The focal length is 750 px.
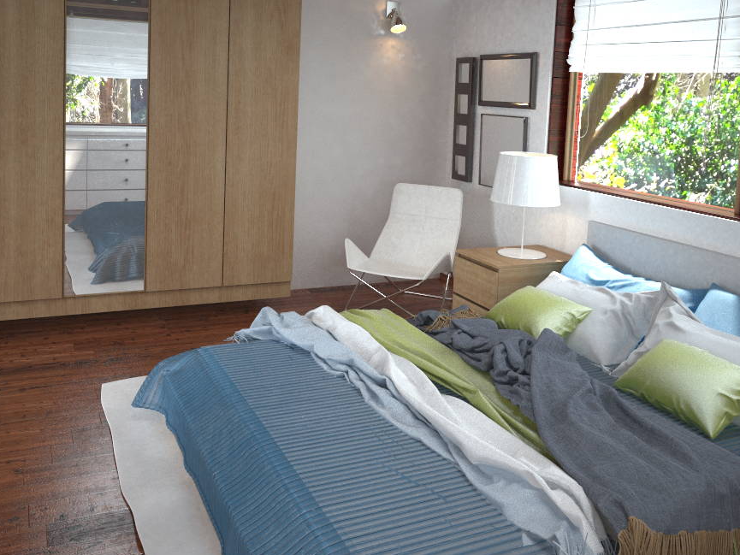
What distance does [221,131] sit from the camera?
14.0 feet

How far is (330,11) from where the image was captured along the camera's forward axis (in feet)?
16.3

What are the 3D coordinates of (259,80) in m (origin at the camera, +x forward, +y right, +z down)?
(4.30, -0.65, -1.16)

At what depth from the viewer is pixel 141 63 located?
4.01 meters

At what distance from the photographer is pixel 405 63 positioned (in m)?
5.31

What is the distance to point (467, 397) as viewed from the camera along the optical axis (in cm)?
278

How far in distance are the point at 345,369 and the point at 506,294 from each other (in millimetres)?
1442

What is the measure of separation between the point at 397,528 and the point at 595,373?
1.45 m

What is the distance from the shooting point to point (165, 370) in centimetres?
324

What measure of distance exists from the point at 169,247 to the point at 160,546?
2191 millimetres

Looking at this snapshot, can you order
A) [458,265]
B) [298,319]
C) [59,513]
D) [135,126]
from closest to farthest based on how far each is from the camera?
[59,513] → [298,319] → [135,126] → [458,265]

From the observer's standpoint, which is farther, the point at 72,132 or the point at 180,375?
the point at 72,132

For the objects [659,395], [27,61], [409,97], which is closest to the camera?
[659,395]

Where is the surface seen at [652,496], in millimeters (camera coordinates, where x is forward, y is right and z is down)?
(2049, 734, 561)

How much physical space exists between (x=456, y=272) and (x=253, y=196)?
4.23 feet

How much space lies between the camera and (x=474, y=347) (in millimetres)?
3102

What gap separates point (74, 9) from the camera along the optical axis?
150 inches

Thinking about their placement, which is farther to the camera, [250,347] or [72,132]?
[72,132]

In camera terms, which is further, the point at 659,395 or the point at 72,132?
the point at 72,132

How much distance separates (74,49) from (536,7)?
9.06ft

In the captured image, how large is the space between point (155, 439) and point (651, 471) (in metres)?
1.89

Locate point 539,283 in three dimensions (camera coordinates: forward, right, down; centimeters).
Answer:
(422, 95, 3)

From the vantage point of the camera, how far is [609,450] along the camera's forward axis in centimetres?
221
